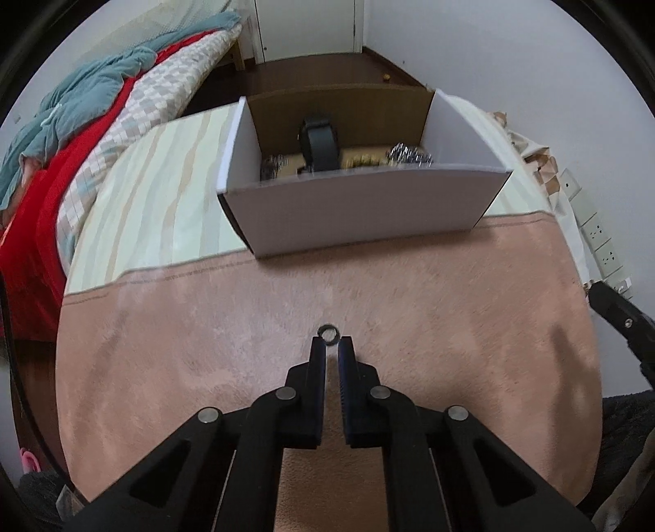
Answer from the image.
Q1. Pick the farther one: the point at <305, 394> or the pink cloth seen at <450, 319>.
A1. the pink cloth seen at <450, 319>

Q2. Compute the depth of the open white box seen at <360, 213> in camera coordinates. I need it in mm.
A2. 150 mm

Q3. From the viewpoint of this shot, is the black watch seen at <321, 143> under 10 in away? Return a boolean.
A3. true

